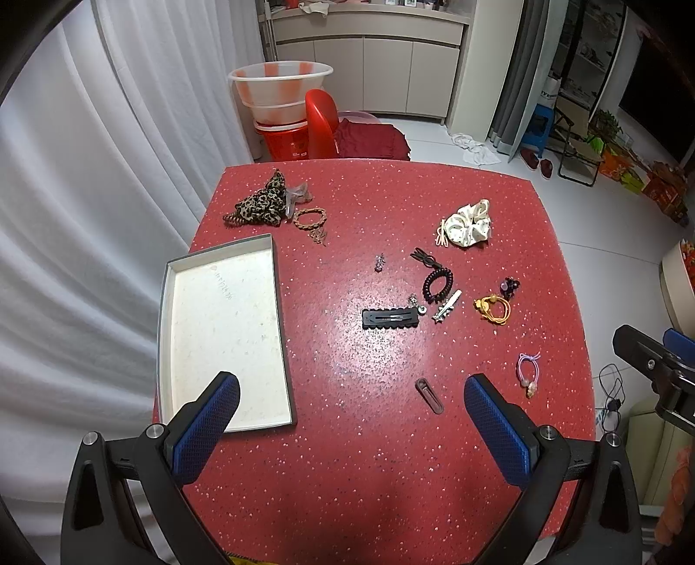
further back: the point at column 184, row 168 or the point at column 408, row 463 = the point at column 184, row 168
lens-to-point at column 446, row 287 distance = 0.393 meters
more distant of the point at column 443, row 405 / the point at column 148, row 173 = the point at column 148, row 173
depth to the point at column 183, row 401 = 0.331 meters
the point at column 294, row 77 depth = 0.749 meters
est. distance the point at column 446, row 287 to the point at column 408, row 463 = 0.262 meters
